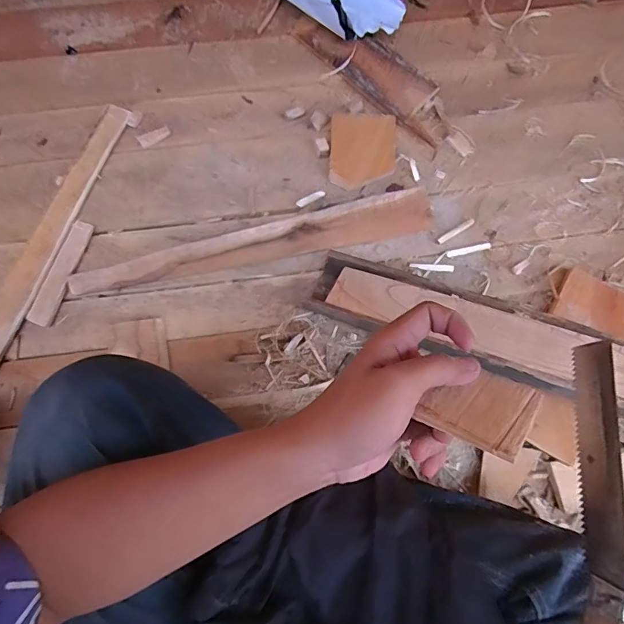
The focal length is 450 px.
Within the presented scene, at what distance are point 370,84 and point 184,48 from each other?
29.6 centimetres

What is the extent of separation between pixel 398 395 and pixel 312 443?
0.183 feet

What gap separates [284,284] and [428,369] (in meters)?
0.399

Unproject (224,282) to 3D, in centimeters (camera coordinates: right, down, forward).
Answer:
(-12.1, -4.1, 62.3)

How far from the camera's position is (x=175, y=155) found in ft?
2.170

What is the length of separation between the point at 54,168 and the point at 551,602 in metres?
0.764

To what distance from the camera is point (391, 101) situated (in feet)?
2.229

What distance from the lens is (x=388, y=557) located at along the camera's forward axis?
0.380 meters

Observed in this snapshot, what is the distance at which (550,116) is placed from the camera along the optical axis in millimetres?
701

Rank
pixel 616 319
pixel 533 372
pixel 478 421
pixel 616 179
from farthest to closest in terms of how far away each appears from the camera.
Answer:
pixel 616 179
pixel 616 319
pixel 533 372
pixel 478 421

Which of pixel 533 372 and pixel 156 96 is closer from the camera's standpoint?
pixel 533 372

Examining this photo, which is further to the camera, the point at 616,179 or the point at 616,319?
the point at 616,179

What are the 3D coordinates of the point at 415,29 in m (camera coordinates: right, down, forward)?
(0.164, -0.447, 0.721)

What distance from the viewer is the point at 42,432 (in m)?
0.336

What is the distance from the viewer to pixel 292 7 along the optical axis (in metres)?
0.723

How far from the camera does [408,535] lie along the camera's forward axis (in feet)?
1.298

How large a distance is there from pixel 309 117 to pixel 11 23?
19.57 inches

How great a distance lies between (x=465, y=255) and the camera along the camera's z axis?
635 millimetres

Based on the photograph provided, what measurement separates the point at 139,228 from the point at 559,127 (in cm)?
63.9

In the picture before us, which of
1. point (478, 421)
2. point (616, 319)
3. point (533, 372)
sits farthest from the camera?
point (616, 319)

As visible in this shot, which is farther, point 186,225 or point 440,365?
point 186,225

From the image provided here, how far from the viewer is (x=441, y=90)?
70.7 cm

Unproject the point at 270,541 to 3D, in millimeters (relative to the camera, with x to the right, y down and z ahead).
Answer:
(-34, 188, 371)
